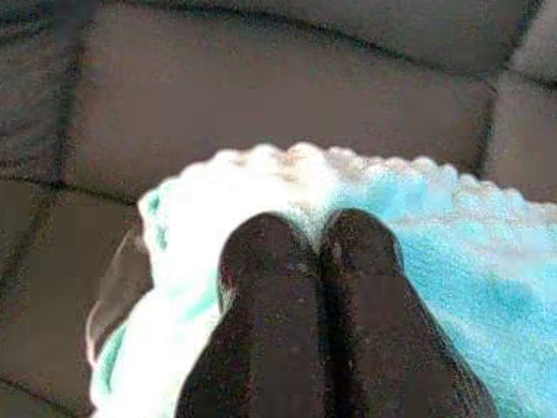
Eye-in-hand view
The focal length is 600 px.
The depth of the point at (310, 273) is 3 inches.
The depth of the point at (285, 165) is 5 inches.
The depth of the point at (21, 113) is 28 inches.
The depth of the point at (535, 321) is 4 inches.
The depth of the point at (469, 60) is 30 inches.
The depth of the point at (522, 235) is 5 inches.
